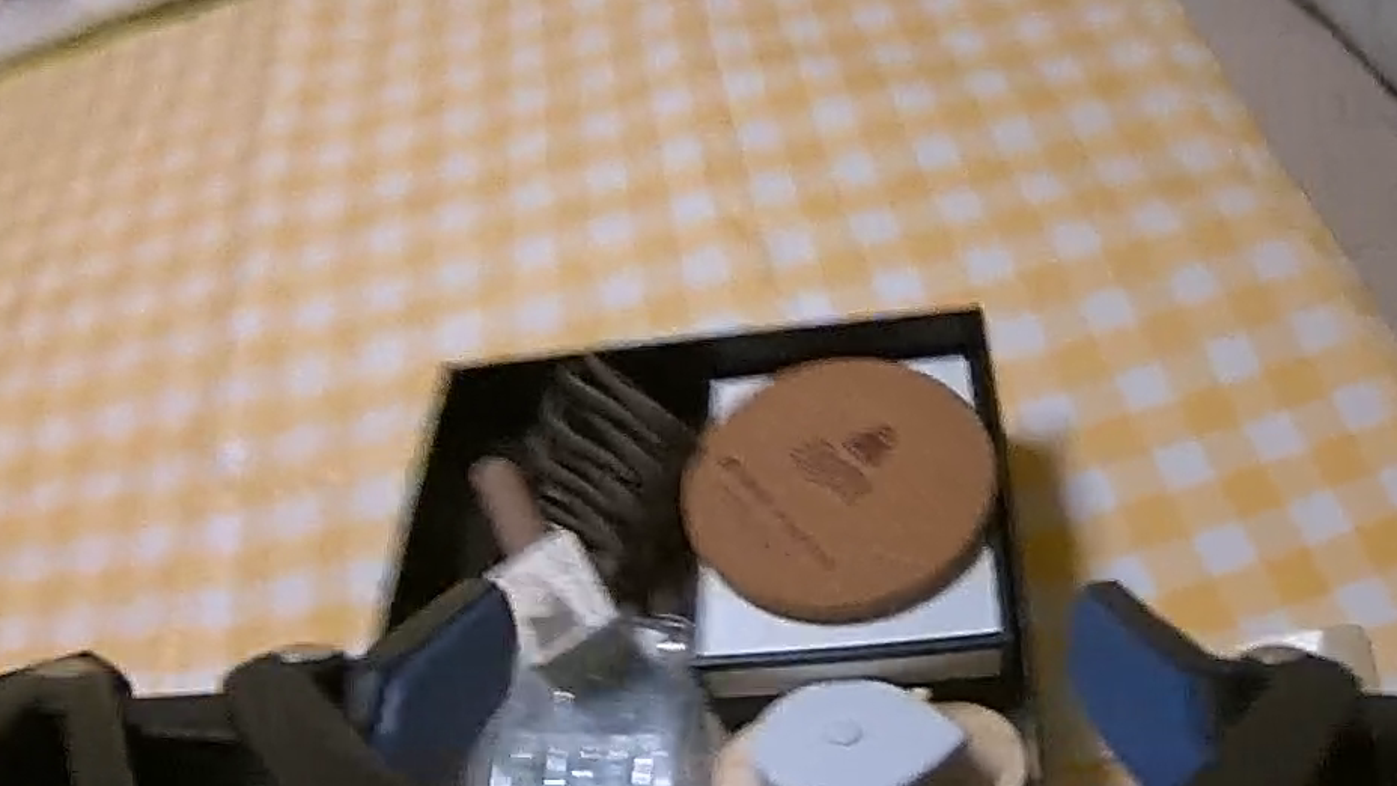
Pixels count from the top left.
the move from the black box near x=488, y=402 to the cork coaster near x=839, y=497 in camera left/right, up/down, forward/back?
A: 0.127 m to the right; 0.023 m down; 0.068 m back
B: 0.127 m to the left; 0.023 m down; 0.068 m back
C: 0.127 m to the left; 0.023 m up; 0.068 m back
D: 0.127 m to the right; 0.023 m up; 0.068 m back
A
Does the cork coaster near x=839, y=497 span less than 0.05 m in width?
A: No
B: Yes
A
